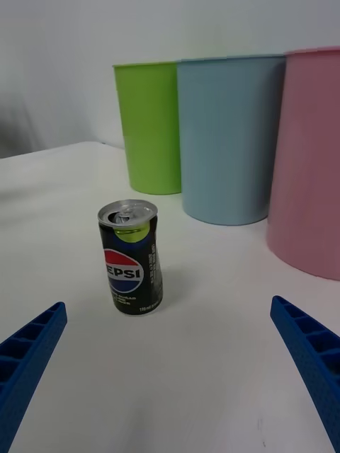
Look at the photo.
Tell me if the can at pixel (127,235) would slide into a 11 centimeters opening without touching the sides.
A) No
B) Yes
B)
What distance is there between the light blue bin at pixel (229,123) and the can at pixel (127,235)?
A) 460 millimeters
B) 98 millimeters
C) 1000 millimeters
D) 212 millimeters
D)
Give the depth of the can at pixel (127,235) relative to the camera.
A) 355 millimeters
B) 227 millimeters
B)
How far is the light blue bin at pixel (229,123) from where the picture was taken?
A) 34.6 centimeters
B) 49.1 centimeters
A)
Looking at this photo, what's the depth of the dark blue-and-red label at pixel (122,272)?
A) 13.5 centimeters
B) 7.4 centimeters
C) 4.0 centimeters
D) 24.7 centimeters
D)
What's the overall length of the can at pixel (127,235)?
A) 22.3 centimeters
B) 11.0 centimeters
B)
